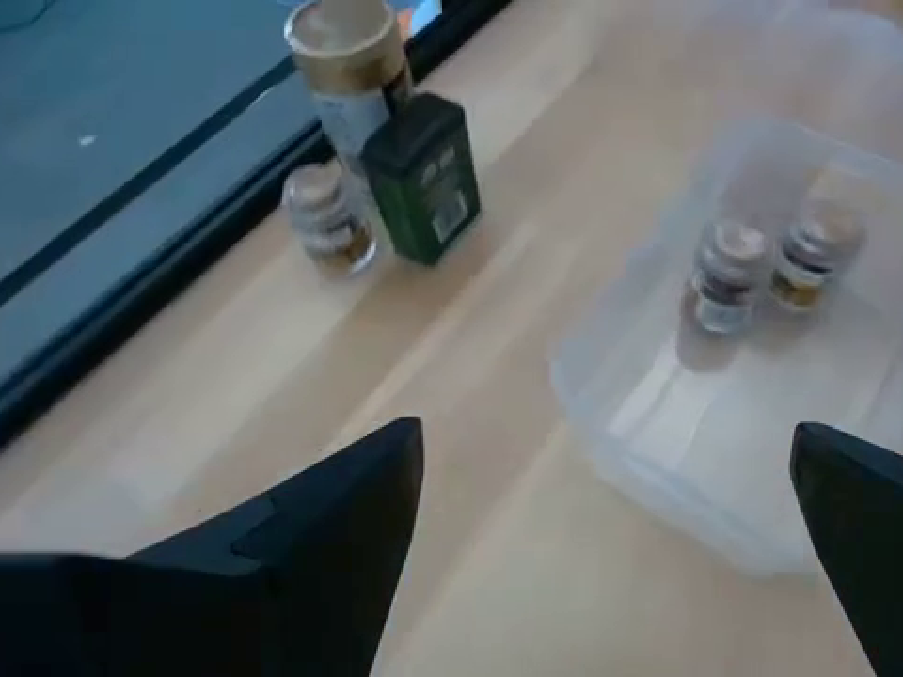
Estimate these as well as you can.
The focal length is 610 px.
- What's the minimum gripper opening that fits around the small jar at pixel (330, 224)?
Options: 4 centimeters | 2 centimeters
- 4 centimeters
- depth of the small jar at pixel (330, 224)
Options: 34 centimeters | 22 centimeters
- 34 centimeters
- Sanity check: how long is the small jar at pixel (330, 224) really?
Options: 3 centimeters | 1 centimeter | 7 centimeters
- 7 centimeters
